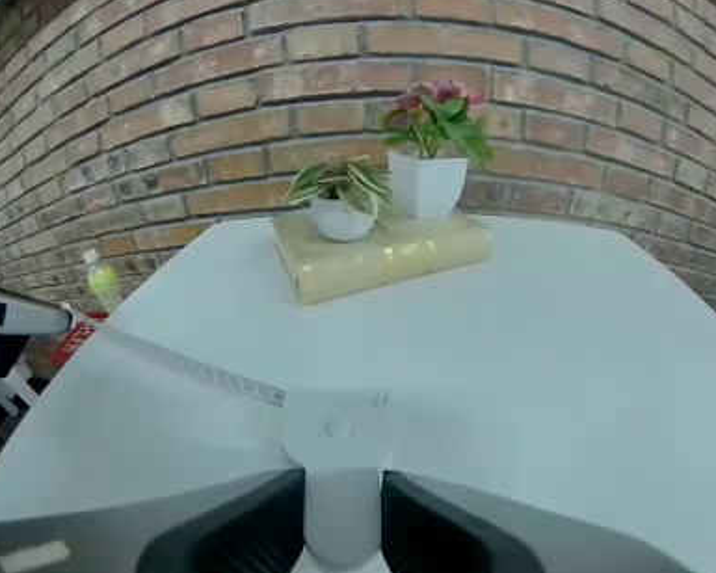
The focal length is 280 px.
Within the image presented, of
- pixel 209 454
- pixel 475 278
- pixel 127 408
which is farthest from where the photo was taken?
pixel 475 278

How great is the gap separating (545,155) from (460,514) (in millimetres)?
543

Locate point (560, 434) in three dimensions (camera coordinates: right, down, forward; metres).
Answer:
(0.128, 0.086, 0.137)

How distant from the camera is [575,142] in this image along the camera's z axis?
0.398 meters

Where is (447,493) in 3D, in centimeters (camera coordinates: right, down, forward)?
(3.1, 6.7, 7.5)

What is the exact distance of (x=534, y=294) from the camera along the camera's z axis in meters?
0.265

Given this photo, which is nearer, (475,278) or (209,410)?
(209,410)

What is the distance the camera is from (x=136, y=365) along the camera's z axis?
7.93 inches

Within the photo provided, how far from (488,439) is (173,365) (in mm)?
241

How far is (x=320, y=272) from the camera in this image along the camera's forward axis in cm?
24.6

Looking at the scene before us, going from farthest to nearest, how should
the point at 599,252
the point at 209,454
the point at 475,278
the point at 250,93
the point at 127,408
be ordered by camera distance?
the point at 250,93
the point at 599,252
the point at 475,278
the point at 127,408
the point at 209,454

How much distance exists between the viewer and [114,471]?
120 millimetres

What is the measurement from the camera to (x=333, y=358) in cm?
20.3

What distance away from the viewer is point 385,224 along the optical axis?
0.992 feet

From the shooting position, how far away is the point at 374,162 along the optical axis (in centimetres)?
45.8

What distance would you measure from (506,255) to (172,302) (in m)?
0.406

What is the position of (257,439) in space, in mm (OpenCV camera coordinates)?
(-61, 91, 146)

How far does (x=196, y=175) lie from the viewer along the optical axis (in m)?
0.479

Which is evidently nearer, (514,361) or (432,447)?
(432,447)

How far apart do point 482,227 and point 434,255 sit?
7.4 cm

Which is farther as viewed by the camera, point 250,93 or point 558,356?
point 250,93

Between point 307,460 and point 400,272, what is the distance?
0.208 m

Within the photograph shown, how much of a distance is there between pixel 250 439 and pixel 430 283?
21.8 centimetres
